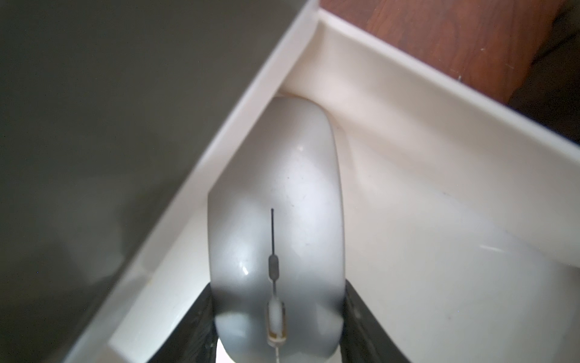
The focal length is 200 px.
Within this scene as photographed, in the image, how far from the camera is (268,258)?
7.3 cm

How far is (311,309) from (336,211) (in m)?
0.033

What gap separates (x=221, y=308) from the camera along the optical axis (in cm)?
7.2

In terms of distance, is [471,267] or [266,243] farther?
[471,267]

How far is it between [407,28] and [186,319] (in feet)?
0.831

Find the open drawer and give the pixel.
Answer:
(392, 103)

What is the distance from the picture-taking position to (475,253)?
128mm

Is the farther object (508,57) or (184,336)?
(508,57)

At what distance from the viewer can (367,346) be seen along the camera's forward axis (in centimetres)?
6.3

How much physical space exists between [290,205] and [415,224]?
0.102m

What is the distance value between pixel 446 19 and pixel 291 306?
0.822ft

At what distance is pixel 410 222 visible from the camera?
130 millimetres

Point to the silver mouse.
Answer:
(276, 175)

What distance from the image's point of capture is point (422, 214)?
0.129 metres

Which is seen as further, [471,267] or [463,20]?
[463,20]

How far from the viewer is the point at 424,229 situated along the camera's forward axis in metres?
0.130

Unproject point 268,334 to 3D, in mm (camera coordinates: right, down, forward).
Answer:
(-4, 50, 70)

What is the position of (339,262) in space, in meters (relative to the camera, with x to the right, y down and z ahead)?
(0.021, 0.028, 0.073)

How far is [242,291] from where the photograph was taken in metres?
0.071
